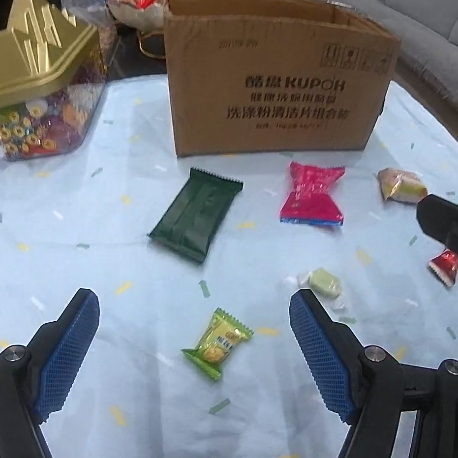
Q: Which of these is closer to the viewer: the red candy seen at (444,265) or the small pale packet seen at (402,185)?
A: The red candy
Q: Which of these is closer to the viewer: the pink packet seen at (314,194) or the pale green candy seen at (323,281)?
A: The pale green candy
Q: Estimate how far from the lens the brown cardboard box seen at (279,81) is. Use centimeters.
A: 25.0 centimeters
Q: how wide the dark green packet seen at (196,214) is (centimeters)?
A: 4.6 centimeters
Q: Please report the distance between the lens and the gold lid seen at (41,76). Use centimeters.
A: 25.8 centimeters
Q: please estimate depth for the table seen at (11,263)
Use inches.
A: 9.3 inches
